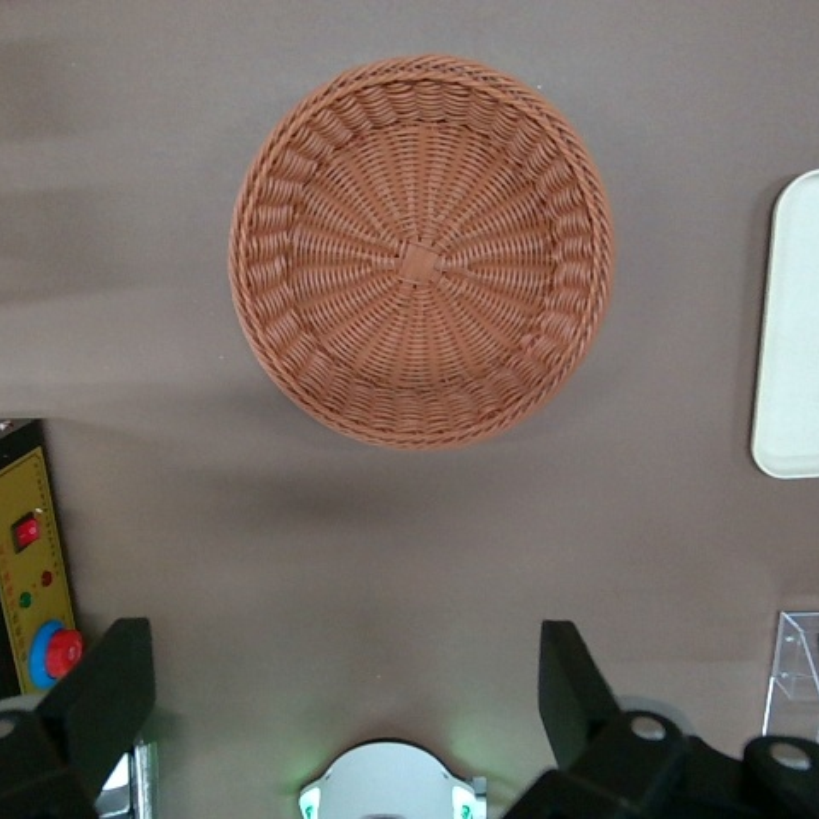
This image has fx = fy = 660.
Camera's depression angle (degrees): 75
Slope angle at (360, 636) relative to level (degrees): 0
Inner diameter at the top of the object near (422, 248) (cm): 27.5
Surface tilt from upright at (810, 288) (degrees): 89
